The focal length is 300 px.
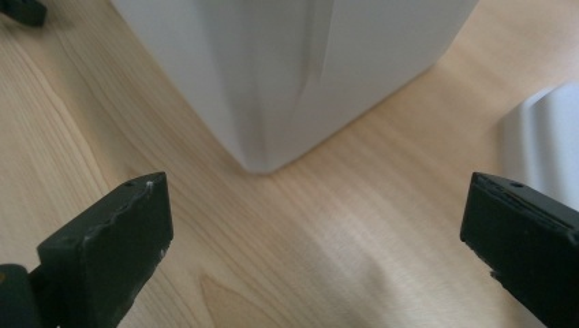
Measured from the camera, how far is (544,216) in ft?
0.206

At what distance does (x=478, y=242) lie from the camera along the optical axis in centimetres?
7.9

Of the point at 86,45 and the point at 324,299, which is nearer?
the point at 324,299

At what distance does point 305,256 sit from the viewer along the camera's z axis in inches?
5.58

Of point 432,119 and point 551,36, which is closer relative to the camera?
point 432,119

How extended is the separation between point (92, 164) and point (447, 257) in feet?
0.631

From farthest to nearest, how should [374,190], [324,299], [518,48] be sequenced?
[518,48]
[374,190]
[324,299]

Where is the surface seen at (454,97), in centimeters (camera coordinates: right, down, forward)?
(10.4, -4.2, 18.6)

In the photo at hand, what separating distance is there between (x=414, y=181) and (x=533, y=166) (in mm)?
54

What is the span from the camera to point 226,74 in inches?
3.61

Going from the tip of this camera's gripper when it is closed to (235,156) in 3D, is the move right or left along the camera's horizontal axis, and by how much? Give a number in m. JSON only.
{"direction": "left", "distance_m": 0.037}

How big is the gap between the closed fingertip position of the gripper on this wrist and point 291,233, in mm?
45

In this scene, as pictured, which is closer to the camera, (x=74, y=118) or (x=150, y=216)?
(x=150, y=216)

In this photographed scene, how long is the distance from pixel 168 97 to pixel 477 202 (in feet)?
0.570

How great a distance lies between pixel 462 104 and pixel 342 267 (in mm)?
127

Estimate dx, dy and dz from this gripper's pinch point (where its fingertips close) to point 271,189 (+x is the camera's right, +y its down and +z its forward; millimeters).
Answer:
(-18, 7, 45)

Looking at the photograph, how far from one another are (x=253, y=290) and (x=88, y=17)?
0.236 meters

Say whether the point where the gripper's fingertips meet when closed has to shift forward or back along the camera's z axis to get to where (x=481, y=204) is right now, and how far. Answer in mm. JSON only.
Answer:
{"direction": "back", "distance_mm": 36}

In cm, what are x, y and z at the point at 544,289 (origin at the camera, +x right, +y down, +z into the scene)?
(5.4, 2.7, 6.3)

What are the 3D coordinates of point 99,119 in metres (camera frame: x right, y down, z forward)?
(-0.115, -0.027, 0.179)

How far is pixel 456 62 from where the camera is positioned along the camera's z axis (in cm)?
20.0

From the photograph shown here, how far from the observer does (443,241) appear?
0.476 ft

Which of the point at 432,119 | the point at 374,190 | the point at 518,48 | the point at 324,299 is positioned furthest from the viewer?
the point at 518,48

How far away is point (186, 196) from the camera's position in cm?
15.6

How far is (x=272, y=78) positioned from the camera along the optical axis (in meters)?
0.089

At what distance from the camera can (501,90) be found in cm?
18.9

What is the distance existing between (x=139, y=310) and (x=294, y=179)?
94 mm
